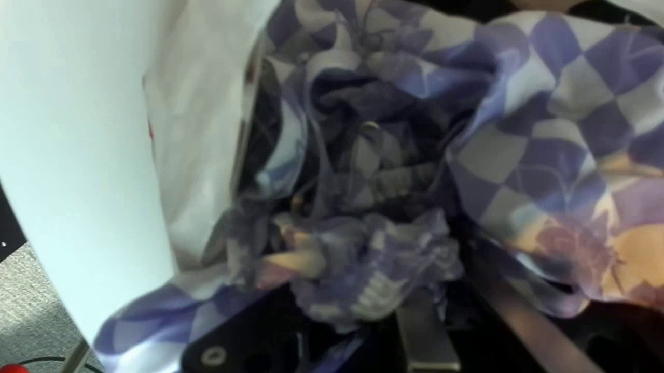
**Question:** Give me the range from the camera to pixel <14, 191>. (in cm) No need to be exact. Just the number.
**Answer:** 15

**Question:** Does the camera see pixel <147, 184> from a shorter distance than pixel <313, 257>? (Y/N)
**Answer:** N

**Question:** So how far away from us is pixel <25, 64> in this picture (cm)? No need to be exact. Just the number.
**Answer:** 13

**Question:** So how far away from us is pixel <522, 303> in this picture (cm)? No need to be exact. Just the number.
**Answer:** 9

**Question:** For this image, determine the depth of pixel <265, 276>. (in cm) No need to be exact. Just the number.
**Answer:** 10

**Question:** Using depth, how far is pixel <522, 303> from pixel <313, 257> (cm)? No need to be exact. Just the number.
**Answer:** 5

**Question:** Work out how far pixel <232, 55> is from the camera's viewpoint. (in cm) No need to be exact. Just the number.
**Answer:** 10

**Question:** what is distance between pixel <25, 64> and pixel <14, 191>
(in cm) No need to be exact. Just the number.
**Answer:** 5

